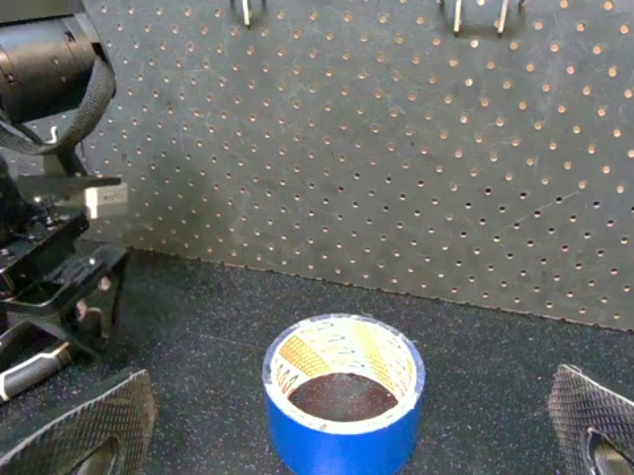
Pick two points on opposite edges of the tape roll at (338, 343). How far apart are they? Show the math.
Physical size ≈ 7.9 cm
Opposite edges: (266, 394), (420, 394)
Size in the image = 420 - 266 = 154 px
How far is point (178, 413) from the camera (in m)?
0.272
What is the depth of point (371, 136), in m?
0.336
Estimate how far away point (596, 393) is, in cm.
8.3
